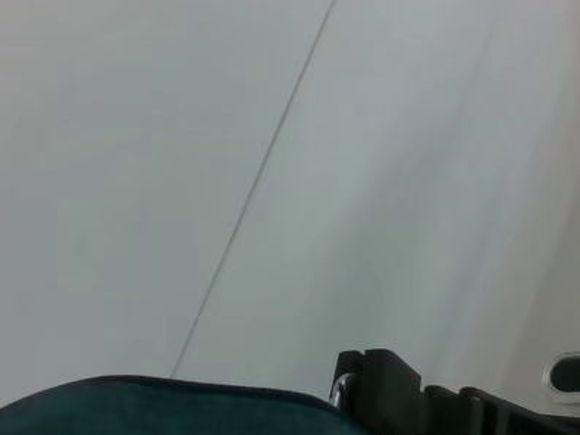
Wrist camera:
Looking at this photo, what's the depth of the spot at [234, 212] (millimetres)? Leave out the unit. 733
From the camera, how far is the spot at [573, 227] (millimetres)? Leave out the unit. 1769
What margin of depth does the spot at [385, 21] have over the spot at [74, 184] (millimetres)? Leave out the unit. 314
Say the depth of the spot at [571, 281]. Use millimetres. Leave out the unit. 1740
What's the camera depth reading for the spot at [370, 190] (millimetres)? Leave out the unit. 950
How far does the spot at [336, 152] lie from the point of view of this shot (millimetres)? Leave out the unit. 861
